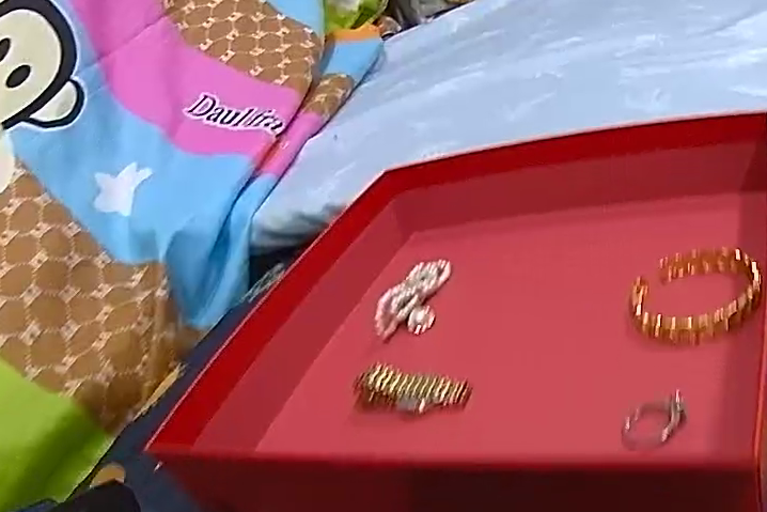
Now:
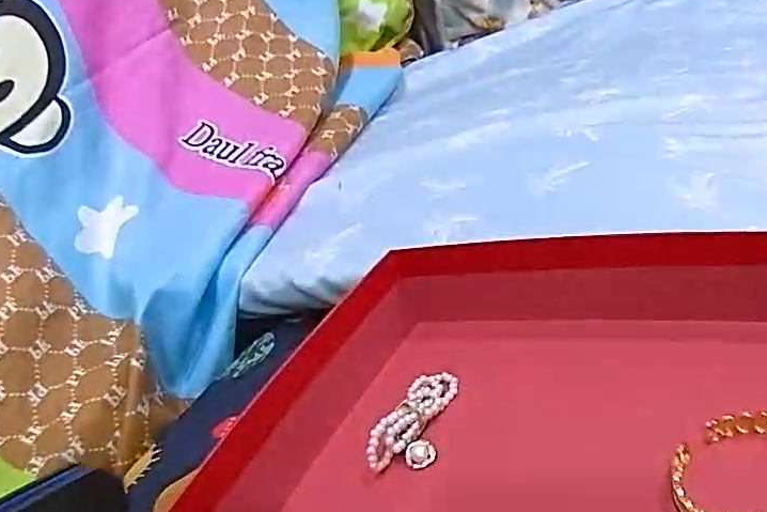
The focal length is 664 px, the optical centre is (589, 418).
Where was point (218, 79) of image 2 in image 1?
[215, 57]
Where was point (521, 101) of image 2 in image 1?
[495, 55]
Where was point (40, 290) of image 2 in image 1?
[66, 243]
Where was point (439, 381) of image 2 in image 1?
[434, 266]
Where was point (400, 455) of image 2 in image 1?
[403, 322]
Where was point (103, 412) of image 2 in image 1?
[131, 340]
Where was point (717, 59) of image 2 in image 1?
[672, 6]
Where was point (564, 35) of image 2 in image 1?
[531, 1]
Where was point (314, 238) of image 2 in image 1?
[316, 178]
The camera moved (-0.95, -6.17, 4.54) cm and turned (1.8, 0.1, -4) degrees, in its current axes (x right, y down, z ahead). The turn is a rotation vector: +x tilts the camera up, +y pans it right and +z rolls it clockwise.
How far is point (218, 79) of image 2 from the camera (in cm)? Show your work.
In image 1: (215, 57)
Lens distortion: too large to triangulate
Depth by eye ≈ 50.6 cm
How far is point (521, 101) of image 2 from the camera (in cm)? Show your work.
In image 1: (495, 55)
Lens distortion: too large to triangulate
Depth by eye ≈ 57.5 cm
